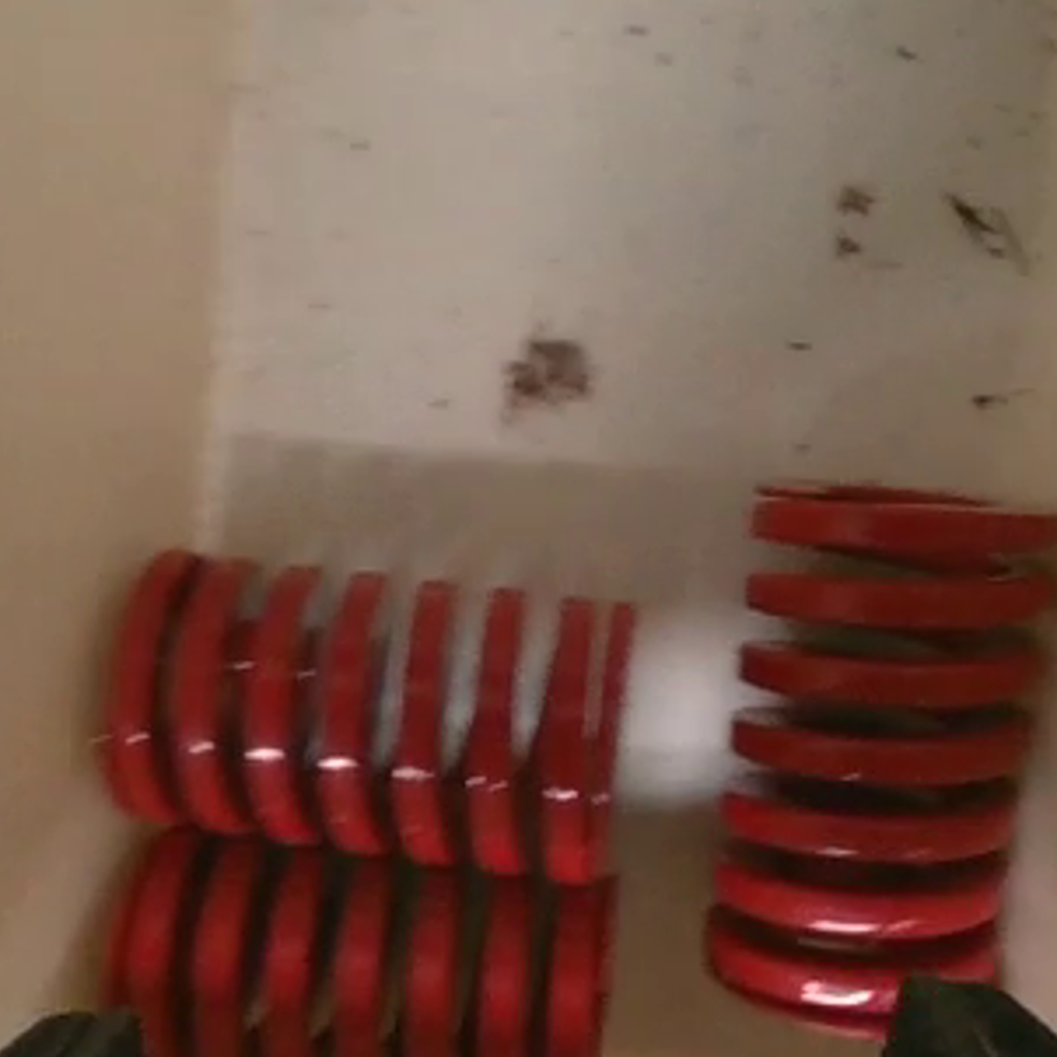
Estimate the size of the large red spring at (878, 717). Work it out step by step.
Actual size ≈ 5.3 cm
Endpoints: (829, 1027), (914, 494)
Size in pixels = √((914 − 829)² + (1027 − 494)²) = 540 px
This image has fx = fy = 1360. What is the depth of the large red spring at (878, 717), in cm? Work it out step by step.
Depth = focal length × actual size / size in pixels = 1360 × 5.3 / 540 = 13.3 cm
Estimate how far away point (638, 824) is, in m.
0.16
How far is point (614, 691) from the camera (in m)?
0.14
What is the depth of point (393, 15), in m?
0.15
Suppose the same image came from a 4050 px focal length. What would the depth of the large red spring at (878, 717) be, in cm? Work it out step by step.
Depth = focal length × actual size / size in pixels = 4050 × 5.3 / 540 = 39.8 cm
